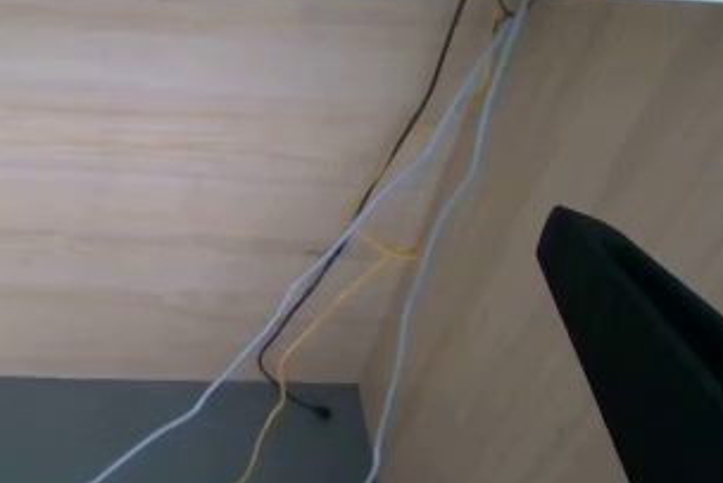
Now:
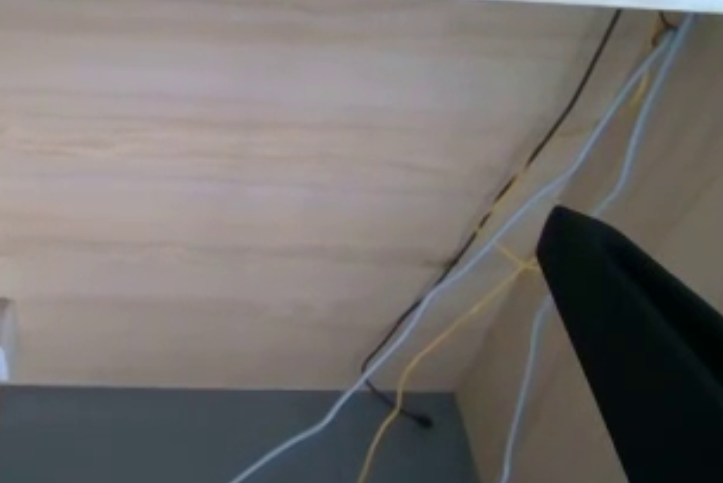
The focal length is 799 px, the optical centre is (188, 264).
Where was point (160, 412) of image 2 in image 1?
[58, 401]
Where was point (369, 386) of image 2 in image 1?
[267, 377]
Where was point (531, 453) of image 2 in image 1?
[410, 443]
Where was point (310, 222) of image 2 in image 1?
[187, 210]
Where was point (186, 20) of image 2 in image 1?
[35, 4]
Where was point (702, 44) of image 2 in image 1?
[536, 27]
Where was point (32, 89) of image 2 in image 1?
out of view
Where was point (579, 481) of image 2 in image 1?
[444, 470]
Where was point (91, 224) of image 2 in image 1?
out of view
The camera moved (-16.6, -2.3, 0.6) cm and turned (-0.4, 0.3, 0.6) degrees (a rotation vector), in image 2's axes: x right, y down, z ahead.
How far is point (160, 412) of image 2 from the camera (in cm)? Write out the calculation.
Match in image 1: (58, 401)
Lens distortion: small
Corrected for the turn = (58, 401) rotated by (0.4, -0.3, -0.6) degrees = (55, 397)
Parallax in x = 55 − 160 = -105 px
Pixels from centre = 55 − 188 = -133 px
Depth = (focal length × move right − pixels from centre × move ahead) ÷ parallax = (799 × (-16.6) − (-133) × 0.6) ÷ (-105) = (-13263.4 − (-79.8)) ÷ (-105) = -13183.6 ÷ (-105) = 125.6 cm
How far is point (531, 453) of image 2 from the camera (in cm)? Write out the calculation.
Match in image 1: (410, 443)
Lens distortion: small
Corrected for the turn = (410, 443) rotated by (0.4, -0.3, -0.6) degrees = (407, 435)
Parallax in x = 407 − 531 = -124 px
Pixels from centre = 407 − 188 = 219 px
Depth = (focal length × move right − pixels from centre × move ahead) ÷ parallax = (799 × (-16.6) − 219 × 0.6) ÷ (-124) = (-13263.4 − 131.4) ÷ (-124) = -13394.8 ÷ (-124) = 108.0 cm
